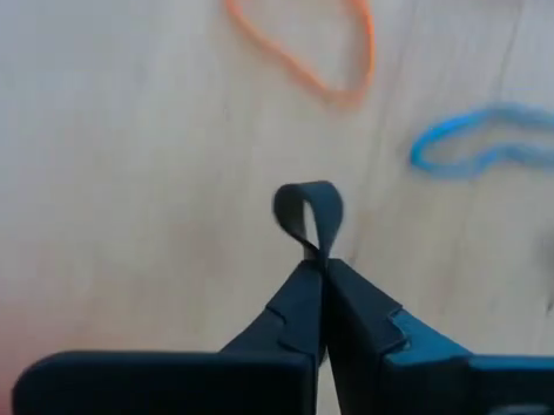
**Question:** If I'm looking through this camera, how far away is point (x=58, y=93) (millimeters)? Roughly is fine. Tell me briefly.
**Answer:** 152 millimetres, roughly.

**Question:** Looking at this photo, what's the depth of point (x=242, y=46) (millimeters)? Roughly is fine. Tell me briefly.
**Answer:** Its depth is about 153 millimetres.

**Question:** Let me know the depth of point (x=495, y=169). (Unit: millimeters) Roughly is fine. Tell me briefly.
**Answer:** That's 156 millimetres.

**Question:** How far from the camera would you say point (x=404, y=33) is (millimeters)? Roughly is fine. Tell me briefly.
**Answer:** About 153 millimetres from the camera.

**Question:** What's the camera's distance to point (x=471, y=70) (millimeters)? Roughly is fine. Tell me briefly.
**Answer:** The depth is 154 millimetres.

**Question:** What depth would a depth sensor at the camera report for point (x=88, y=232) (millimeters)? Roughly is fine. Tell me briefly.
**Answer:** Approximately 154 millimetres.

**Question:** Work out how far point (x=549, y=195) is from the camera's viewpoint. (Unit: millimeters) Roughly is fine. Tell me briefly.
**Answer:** It's roughly 156 millimetres from the lens.

